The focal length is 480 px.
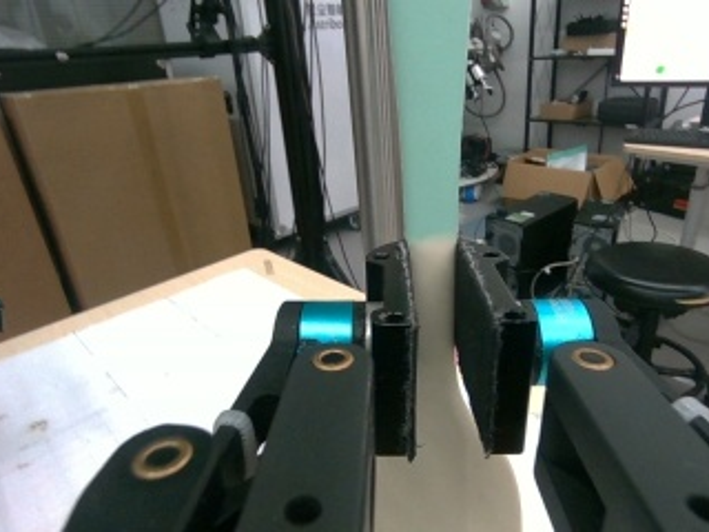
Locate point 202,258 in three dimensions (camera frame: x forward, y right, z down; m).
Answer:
(2.113, -0.649, -0.034)

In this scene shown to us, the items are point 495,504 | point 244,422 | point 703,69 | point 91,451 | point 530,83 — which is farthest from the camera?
point 530,83

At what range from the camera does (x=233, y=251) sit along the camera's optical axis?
2208mm

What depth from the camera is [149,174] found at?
187.3 cm

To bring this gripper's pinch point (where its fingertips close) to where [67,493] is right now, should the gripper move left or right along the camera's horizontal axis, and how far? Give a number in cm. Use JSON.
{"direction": "left", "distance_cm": 25.9}

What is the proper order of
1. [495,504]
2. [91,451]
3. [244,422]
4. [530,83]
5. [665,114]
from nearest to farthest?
1. [244,422]
2. [495,504]
3. [91,451]
4. [665,114]
5. [530,83]

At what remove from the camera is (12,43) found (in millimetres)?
1756

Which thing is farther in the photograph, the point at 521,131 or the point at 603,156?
the point at 521,131

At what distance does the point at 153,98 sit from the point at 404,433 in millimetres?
1997

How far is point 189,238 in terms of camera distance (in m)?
2.048

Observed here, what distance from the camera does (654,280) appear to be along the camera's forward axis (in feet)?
3.447

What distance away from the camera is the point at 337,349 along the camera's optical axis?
69 mm

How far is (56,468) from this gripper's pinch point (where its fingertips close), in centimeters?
47.6

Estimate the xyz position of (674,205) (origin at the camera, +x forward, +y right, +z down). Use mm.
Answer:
(2743, 1906, -363)

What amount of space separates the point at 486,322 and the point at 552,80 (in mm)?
3597

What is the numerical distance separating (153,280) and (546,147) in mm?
2671

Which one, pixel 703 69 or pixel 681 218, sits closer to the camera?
pixel 703 69

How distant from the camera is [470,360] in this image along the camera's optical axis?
8.7cm

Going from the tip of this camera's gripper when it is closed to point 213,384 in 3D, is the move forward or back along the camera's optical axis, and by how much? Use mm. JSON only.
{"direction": "forward", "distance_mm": 429}

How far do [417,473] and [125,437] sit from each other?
18.19 inches

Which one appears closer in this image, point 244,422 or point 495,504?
point 244,422

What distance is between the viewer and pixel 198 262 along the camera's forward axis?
2.102m

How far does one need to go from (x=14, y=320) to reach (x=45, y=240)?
0.292 meters

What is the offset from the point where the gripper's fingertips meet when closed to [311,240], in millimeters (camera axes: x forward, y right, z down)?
(1518, -158, -92)

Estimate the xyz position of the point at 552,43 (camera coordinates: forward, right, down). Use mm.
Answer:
(3033, 1286, -1444)

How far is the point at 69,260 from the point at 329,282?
1398mm

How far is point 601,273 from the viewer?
3.727 feet
